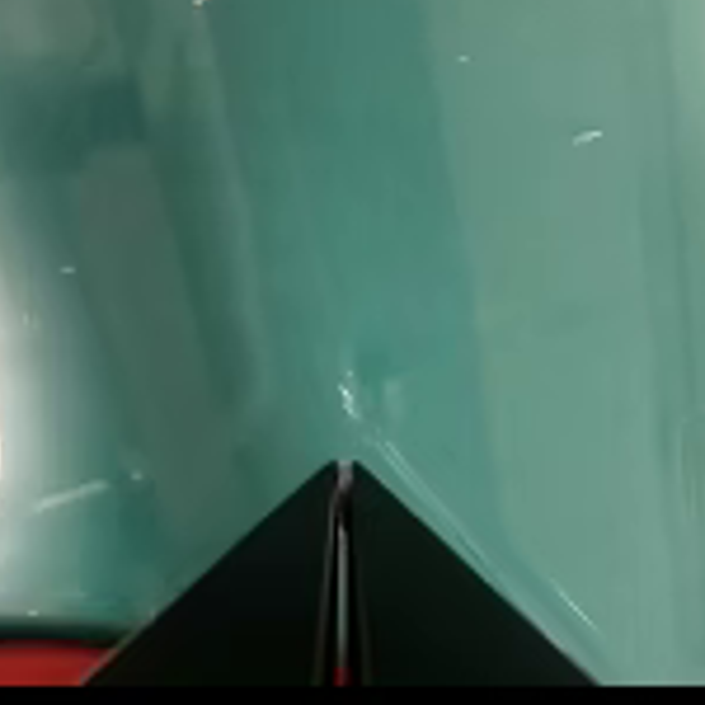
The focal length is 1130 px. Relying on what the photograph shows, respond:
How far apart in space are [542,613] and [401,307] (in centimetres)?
14.8

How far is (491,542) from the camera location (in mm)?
430

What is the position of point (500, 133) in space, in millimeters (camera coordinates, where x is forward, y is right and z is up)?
(370, 49, 72)

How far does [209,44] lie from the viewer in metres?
0.331

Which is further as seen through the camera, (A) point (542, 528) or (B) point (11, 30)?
(A) point (542, 528)

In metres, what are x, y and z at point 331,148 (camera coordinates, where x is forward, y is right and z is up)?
(0.354, -0.007, 0.065)

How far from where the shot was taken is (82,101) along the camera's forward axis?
1.071ft

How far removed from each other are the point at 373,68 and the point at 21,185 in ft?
0.370

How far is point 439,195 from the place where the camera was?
0.372 metres

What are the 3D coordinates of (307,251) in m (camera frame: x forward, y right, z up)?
(0.365, -0.014, 0.033)

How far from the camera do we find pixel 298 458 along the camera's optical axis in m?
0.392

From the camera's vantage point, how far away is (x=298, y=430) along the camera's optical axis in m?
0.388

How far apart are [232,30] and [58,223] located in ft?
0.255

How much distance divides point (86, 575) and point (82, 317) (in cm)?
9.2

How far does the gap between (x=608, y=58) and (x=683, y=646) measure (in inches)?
9.96

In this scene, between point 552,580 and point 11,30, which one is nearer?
point 11,30

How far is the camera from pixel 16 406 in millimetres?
355

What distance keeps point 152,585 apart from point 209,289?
0.108 meters

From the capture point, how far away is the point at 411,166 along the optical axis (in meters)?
0.365

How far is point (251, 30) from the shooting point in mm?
333
